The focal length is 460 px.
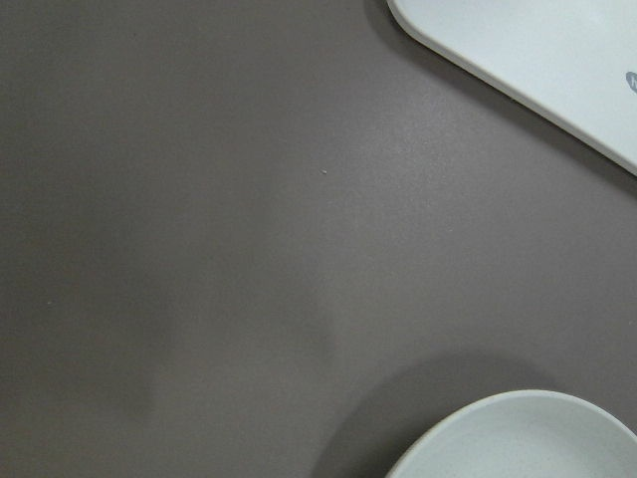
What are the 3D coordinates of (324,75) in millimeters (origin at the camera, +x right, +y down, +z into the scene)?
(3, -89, 247)

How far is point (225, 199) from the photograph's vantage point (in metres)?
0.216

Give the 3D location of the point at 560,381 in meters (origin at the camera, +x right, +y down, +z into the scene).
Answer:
(0.136, 0.079, 0.259)

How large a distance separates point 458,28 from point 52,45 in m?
0.221

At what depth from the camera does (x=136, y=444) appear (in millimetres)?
184

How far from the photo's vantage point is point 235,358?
0.203 meters

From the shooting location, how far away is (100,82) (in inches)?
8.17

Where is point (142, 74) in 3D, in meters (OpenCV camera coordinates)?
(-0.082, -0.078, 0.215)

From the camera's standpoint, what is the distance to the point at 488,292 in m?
0.255

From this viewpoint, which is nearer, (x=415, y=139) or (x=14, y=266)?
(x=14, y=266)

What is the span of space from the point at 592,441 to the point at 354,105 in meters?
0.214

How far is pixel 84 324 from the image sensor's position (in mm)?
187

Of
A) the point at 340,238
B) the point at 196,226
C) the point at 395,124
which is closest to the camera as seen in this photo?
the point at 196,226

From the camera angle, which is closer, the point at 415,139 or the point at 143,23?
the point at 143,23

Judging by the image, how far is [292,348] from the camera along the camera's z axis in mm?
213

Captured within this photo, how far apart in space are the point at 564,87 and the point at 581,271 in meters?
0.120

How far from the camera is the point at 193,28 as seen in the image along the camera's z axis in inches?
8.97

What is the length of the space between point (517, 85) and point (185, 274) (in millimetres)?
228

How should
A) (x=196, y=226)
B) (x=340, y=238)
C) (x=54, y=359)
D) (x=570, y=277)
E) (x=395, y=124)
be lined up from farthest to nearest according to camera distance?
1. (x=570, y=277)
2. (x=395, y=124)
3. (x=340, y=238)
4. (x=196, y=226)
5. (x=54, y=359)

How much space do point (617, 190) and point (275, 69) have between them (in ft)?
0.774

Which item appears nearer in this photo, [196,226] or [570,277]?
[196,226]

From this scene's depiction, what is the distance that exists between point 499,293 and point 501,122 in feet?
0.343

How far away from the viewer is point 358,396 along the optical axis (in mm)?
219
